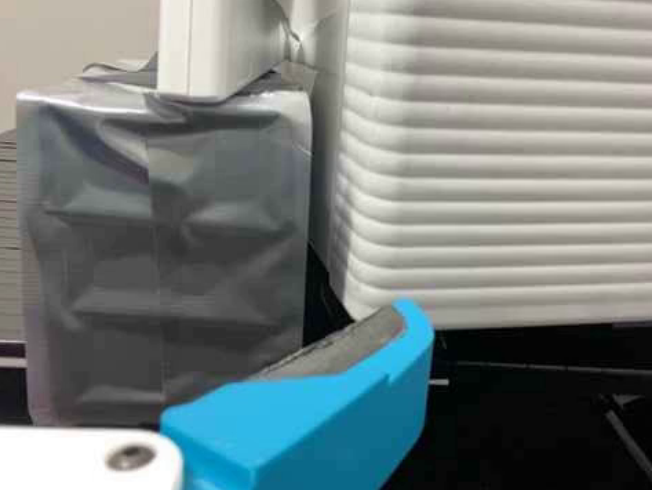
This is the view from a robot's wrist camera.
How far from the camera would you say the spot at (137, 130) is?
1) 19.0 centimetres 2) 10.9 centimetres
1
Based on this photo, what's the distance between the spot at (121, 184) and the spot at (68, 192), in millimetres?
18 millimetres
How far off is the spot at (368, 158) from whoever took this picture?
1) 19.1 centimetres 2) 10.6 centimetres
1
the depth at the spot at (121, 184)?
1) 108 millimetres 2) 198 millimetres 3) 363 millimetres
2
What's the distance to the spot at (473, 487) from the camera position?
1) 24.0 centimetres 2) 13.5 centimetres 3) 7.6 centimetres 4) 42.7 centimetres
4
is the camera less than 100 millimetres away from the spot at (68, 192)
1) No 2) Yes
1
